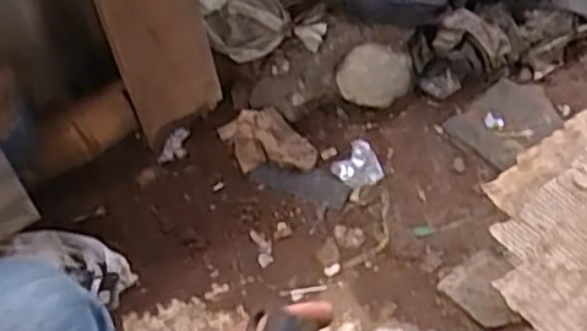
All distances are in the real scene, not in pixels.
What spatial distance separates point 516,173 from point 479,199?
6.4 centimetres

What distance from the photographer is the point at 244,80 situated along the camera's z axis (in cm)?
106.8

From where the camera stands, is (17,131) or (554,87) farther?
(554,87)

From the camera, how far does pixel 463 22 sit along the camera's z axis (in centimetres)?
106.2

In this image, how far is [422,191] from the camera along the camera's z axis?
1.006 meters

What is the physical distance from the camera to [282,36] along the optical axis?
3.537 ft

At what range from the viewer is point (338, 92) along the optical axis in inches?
41.98

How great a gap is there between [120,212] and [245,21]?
32.1cm

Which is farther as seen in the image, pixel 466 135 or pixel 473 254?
pixel 466 135

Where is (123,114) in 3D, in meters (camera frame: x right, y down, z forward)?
(-0.228, -0.069, 1.032)

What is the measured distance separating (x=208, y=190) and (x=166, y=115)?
0.117 m

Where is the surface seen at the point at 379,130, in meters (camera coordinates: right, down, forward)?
(0.124, -0.051, 1.079)

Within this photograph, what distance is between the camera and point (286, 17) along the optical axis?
1081 mm

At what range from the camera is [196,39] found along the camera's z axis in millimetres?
961

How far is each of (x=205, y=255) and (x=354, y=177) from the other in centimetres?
22.4

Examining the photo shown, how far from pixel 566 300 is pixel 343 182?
12.92 inches

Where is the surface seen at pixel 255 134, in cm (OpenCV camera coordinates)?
(-5.1, -4.2, 102.4)

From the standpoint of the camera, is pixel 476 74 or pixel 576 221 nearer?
pixel 576 221

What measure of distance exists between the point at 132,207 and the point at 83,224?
0.234 ft

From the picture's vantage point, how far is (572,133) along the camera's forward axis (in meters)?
1.019

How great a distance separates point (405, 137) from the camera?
106.3cm
